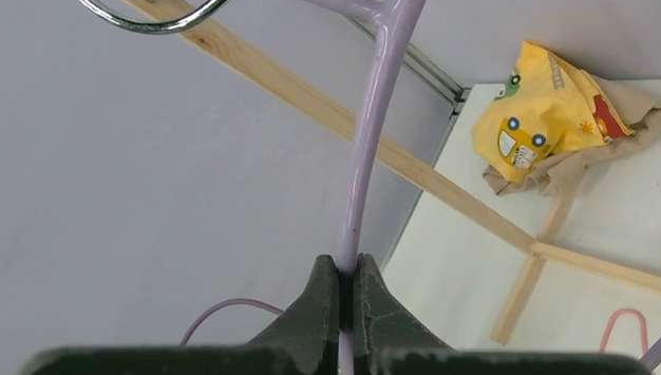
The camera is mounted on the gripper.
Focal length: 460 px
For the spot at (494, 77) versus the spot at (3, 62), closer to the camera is the spot at (3, 62).
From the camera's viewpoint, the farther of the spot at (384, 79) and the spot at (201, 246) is the spot at (201, 246).
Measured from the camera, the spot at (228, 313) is 815 mm away.
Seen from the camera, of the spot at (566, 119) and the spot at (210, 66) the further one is the spot at (210, 66).
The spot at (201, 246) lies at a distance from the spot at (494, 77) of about 601 mm.
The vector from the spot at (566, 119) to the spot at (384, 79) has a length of 570 mm.
